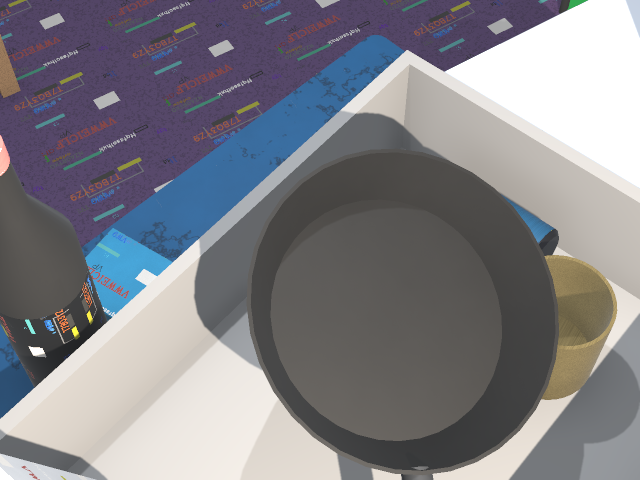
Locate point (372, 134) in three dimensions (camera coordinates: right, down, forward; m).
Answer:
(0.048, -0.096, 0.951)

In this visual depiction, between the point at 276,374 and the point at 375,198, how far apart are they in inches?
6.66

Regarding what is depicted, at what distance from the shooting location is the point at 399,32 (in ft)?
7.395

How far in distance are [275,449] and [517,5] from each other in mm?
1669

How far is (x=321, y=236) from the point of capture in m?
0.793

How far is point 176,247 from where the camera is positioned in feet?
3.166

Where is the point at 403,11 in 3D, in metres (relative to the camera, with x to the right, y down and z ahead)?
(0.183, -0.501, 2.289)

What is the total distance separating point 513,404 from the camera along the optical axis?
0.771 meters

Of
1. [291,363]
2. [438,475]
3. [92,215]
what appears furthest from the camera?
[92,215]

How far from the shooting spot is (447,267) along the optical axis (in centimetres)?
81.6

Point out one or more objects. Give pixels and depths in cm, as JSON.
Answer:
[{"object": "pan", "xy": [402, 312], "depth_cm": 79.5}]

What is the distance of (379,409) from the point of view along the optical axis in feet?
2.521

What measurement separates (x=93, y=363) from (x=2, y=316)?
0.074 m

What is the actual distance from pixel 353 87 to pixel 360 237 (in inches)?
12.29

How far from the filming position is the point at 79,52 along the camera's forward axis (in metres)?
2.227

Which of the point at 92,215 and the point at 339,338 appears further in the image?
the point at 92,215

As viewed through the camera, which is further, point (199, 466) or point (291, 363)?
point (199, 466)

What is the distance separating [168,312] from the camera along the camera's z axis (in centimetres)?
82.7
